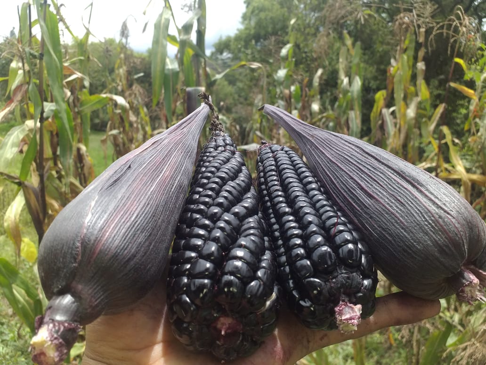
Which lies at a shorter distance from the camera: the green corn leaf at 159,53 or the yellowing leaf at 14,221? Going with the yellowing leaf.
